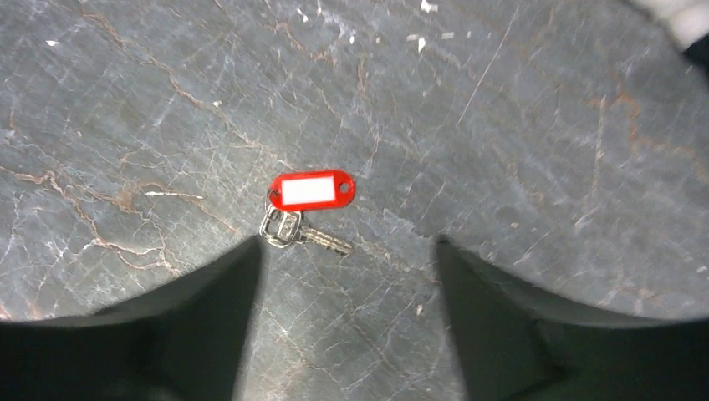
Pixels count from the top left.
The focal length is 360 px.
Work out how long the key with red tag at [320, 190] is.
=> About 4.9 centimeters, I think.
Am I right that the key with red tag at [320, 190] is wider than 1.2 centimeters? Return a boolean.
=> true
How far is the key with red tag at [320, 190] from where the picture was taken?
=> It's roughly 20.8 centimeters from the lens.
